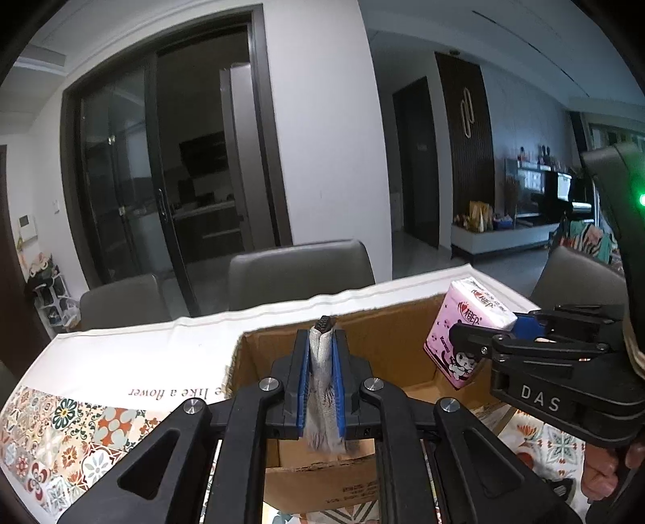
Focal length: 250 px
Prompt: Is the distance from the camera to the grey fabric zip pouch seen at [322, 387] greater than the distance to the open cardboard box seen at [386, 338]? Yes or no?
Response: No

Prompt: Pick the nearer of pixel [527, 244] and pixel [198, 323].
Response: pixel [198, 323]

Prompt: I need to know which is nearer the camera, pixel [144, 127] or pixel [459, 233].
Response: pixel [144, 127]

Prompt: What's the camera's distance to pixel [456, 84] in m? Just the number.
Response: 1.706

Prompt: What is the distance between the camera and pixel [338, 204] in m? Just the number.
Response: 1.332

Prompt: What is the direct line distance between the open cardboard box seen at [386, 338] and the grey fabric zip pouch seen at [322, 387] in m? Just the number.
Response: 0.166

